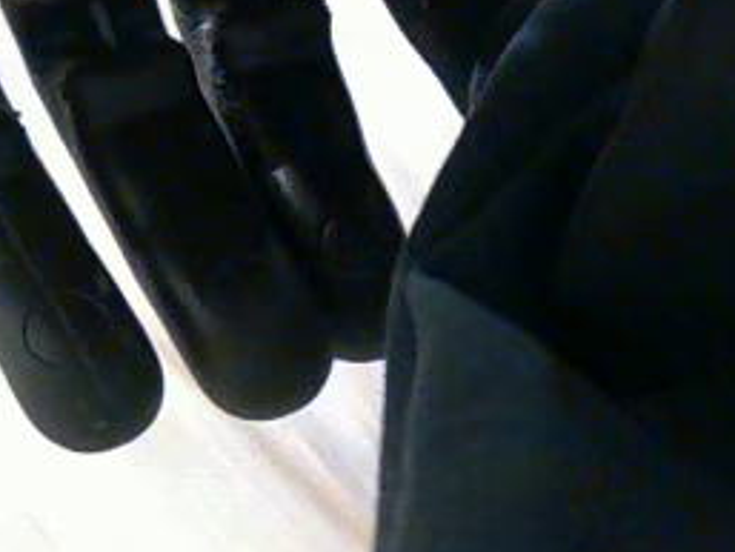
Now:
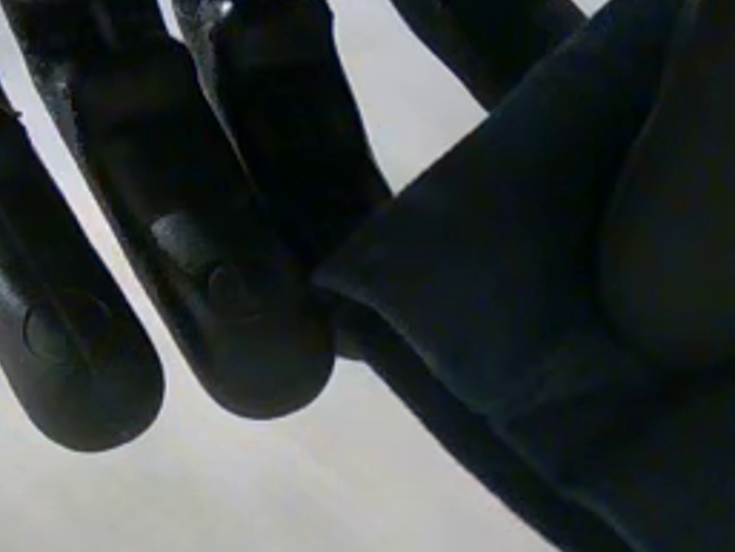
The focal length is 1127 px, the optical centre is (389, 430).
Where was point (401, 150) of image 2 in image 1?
hidden
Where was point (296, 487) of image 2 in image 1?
out of view
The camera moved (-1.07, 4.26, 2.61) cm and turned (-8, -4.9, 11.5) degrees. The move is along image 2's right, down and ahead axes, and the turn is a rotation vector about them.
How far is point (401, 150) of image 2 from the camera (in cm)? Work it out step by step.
Match in image 1: hidden, so can't triangulate
Depth ~ 64.0 cm
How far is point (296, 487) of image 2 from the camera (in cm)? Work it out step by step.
Match in image 1: out of view, so can't triangulate
Depth ~ 57.3 cm
